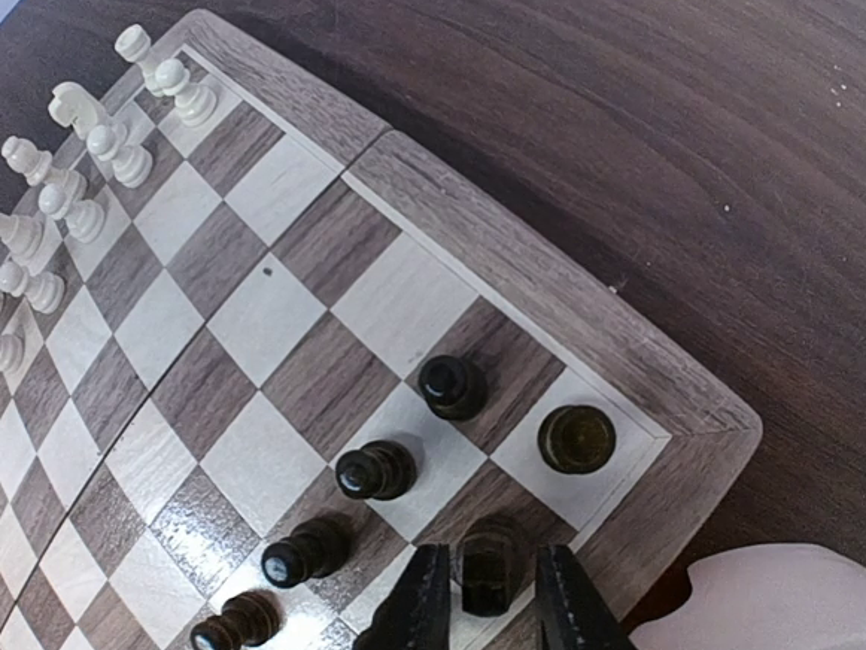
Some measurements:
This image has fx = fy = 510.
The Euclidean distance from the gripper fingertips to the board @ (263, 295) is 3.9 inches.
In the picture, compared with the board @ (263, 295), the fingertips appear lower.
